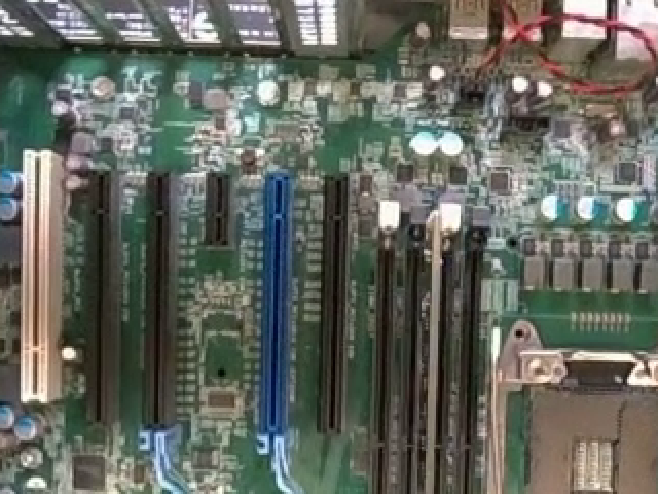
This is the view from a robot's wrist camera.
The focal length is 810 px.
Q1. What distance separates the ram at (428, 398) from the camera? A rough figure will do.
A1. It's roughly 28 centimetres from the lens.

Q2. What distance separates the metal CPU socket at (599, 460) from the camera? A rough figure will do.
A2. It's roughly 28 centimetres from the lens.

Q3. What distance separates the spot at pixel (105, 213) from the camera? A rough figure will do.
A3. It's roughly 28 centimetres from the lens.

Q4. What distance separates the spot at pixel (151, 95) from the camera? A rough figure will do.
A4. It's roughly 29 centimetres from the lens.

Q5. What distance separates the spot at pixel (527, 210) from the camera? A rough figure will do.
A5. It's roughly 29 centimetres from the lens.

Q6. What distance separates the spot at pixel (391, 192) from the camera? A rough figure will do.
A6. It's roughly 29 centimetres from the lens.

